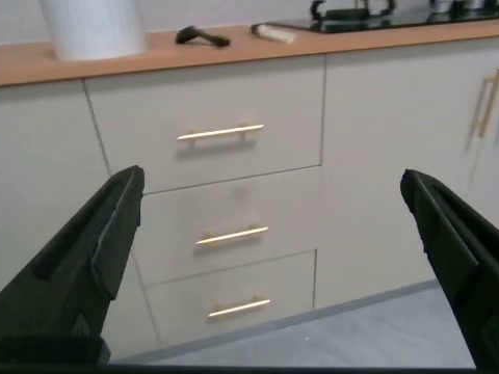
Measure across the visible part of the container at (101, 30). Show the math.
Real span ≈ 15.0 cm
Edges: (48, 30), (145, 30)
Span in the image = 145 - 48 = 97 px
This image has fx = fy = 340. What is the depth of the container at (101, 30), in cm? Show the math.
Distance from the camera = focal length · real span / span in the image = 340 · 15.0 / 97 = 52.6 cm
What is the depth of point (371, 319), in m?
0.952
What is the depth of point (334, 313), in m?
0.979
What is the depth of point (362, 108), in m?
0.679
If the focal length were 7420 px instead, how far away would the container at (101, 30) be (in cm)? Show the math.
Distance from the camera = focal length · real span / span in the image = 7420 · 15.0 / 97 = 1147.4 cm
